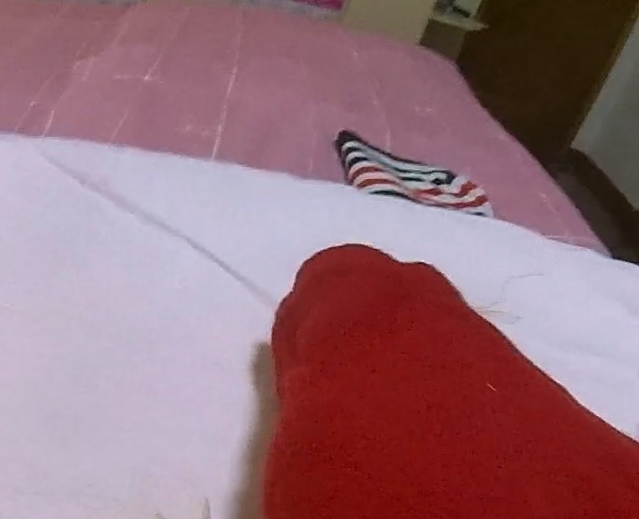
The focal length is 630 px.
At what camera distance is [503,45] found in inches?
114.40

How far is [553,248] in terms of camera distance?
0.397m

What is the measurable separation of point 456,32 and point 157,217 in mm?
2754

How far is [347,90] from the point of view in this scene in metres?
1.287

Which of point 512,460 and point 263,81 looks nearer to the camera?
point 512,460

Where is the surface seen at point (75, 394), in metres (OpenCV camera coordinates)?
(-0.086, 0.044, 0.204)

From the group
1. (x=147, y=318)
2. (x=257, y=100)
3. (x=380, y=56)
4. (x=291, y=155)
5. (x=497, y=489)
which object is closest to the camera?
(x=497, y=489)

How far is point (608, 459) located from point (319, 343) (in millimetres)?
88

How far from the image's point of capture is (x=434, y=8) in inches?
95.95

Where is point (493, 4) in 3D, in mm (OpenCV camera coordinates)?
(800, -1273, 2777)

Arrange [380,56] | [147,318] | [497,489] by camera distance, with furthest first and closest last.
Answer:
[380,56], [147,318], [497,489]

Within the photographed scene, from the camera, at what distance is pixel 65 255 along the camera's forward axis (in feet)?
0.852

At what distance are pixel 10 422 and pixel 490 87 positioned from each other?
313.8 cm

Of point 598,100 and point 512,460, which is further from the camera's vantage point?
point 598,100

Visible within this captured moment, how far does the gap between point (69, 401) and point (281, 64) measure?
48.28 inches

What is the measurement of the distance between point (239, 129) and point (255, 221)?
690 mm

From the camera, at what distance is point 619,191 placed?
300.3 centimetres

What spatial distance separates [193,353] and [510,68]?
121.98 inches

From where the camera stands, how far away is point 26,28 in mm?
1418

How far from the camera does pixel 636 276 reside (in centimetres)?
40.8

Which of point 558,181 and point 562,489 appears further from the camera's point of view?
point 558,181

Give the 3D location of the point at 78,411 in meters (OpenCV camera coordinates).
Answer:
(-0.083, 0.049, 0.198)

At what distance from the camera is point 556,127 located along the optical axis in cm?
318.8
